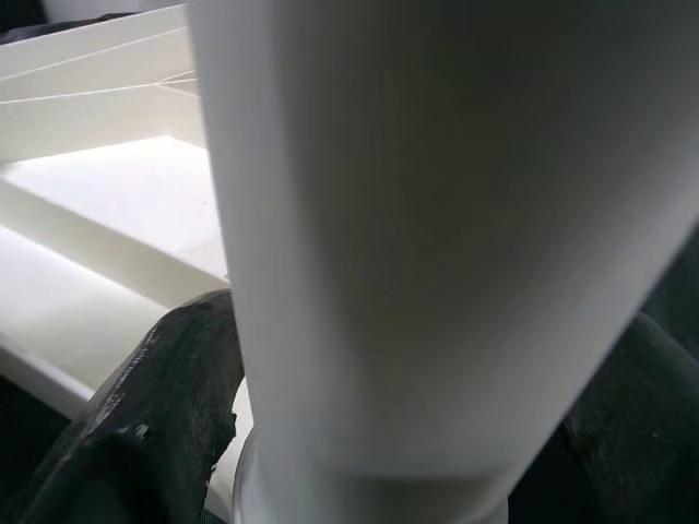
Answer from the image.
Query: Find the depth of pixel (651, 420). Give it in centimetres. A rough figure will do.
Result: 6
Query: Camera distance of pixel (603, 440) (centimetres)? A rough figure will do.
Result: 7
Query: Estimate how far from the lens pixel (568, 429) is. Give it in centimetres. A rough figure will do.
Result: 7
